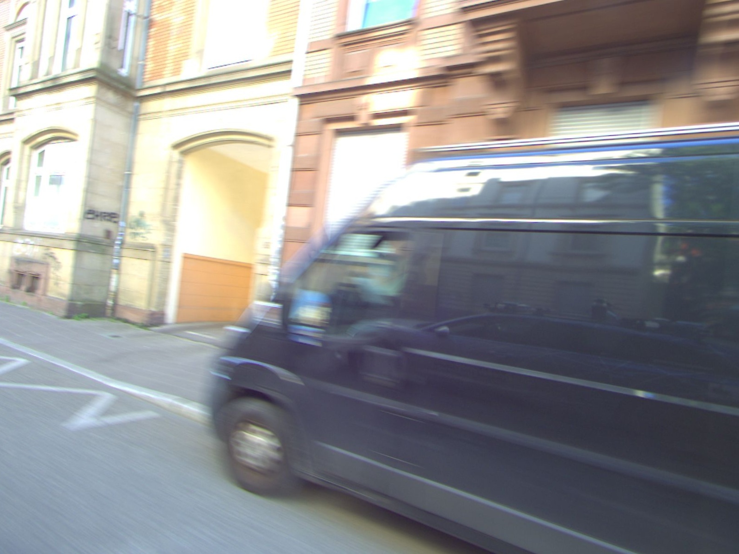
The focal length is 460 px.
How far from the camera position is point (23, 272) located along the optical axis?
33.8ft

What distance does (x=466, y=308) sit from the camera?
2.50 m

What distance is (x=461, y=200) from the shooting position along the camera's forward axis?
2.56 m

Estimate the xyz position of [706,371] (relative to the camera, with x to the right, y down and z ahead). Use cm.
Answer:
(139, 38, 196)

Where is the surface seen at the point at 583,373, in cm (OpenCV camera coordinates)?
(100, 44, 220)

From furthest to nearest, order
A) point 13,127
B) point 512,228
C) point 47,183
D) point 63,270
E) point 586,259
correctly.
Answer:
point 13,127
point 47,183
point 63,270
point 512,228
point 586,259

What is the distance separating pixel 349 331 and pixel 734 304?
1883mm

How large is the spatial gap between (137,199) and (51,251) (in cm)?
218

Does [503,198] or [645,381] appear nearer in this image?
[645,381]

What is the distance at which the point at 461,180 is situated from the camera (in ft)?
8.49

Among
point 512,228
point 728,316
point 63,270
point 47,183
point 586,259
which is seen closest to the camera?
point 728,316

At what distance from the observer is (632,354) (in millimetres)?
2102

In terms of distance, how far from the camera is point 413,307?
260cm

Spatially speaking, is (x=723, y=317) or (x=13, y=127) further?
(x=13, y=127)

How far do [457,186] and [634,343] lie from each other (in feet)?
3.79

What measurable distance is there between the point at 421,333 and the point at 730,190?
58.3 inches

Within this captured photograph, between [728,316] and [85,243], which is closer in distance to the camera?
[728,316]

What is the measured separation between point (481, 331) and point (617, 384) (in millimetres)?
649

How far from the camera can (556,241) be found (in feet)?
7.52

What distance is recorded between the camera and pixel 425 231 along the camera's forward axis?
2628mm

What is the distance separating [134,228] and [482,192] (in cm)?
980

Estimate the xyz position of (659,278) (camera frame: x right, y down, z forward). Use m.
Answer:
(1.27, 0.01, 2.08)

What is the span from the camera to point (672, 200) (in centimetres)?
207
